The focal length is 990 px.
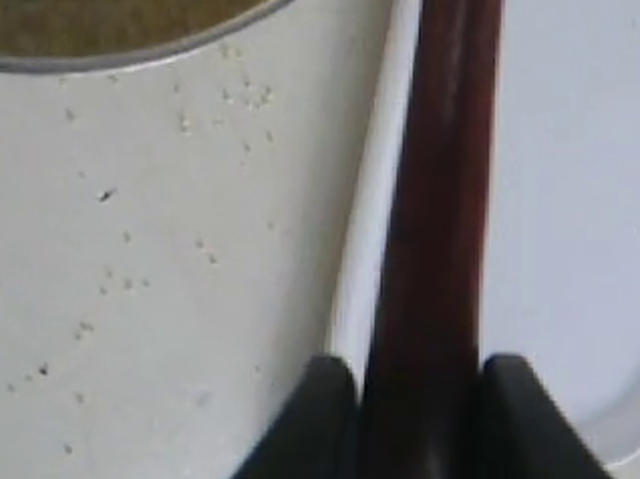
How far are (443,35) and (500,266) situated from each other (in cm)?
24.3

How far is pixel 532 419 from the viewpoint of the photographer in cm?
9.9

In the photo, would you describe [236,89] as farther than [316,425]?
Yes

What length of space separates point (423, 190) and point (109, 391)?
0.19m

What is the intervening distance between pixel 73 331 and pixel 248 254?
0.163ft

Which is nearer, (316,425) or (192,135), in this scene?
(316,425)

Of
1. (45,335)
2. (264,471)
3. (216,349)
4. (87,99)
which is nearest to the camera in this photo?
(264,471)

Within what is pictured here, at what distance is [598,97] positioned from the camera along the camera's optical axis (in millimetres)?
329

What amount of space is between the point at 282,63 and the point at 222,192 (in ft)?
0.12

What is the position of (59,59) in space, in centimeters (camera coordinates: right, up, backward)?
(-4.0, 2.8, -15.8)

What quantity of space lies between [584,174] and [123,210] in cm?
16.8

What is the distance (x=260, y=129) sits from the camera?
0.866 ft

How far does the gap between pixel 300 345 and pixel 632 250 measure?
149 millimetres

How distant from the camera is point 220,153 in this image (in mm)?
260

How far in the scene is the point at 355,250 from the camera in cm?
29.2

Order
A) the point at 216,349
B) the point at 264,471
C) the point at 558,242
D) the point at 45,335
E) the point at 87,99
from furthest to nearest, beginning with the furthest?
the point at 558,242 > the point at 216,349 > the point at 45,335 > the point at 87,99 > the point at 264,471

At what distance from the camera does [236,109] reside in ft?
0.84

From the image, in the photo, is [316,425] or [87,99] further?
[87,99]

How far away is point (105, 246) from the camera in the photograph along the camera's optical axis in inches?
10.04

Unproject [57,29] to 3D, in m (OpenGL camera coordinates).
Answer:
(-0.043, 0.035, -0.166)

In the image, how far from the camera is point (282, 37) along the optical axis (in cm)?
25.5

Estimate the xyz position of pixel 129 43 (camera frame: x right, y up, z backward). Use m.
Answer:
(-0.031, 0.032, -0.166)

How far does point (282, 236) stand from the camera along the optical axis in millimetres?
284
